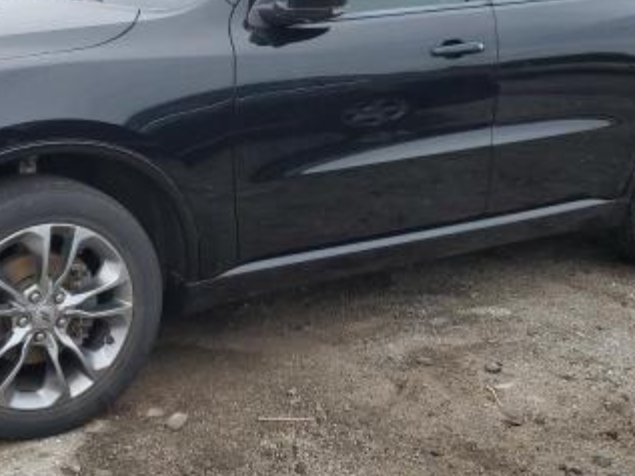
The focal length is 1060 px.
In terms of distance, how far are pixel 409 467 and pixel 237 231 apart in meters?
0.91

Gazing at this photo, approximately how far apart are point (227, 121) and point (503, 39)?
1.23m

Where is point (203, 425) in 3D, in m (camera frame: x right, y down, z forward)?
(-0.35, 0.58, 3.31)

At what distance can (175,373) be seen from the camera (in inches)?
144

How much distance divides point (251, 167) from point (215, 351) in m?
0.80

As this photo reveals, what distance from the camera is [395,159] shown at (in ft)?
12.2

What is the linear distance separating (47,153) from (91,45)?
14.4 inches

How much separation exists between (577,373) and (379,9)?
4.78 feet

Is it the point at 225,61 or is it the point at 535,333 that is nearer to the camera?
the point at 225,61

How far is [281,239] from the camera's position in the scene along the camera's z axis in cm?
355

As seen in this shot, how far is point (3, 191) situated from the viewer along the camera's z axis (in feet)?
9.69

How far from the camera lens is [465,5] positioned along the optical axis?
12.8ft

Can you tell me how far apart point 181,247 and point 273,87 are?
590 mm

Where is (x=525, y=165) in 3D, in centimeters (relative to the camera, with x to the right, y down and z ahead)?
(79, -28, 411)

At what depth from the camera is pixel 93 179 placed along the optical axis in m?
3.24

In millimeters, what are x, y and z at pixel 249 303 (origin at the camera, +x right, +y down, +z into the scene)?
(-277, 261, 4310)

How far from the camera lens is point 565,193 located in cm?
434

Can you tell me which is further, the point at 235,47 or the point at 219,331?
the point at 219,331

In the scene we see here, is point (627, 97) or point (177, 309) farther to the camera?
point (627, 97)

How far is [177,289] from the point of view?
3458mm

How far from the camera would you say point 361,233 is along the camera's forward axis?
3.73 m
